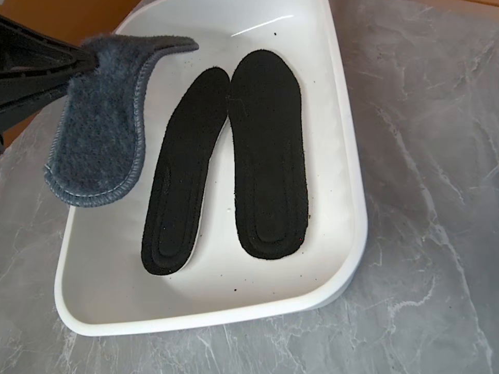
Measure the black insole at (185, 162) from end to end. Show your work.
Physical size ≈ 23.3 cm
Edges: (157, 274), (209, 68)
Size in pixels = √((209 - 157)² + (274 - 68)²) = 212 px
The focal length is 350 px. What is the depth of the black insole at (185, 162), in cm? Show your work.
Distance = focal length × physical size / size in pixels = 350 × 23.3 / 212 = 38.5 cm
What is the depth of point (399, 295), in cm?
25.8
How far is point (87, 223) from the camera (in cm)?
31.1
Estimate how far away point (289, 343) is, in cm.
27.0
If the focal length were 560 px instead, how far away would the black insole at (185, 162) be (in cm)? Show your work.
Distance = focal length × physical size / size in pixels = 560 × 23.3 / 212 = 61.5 cm
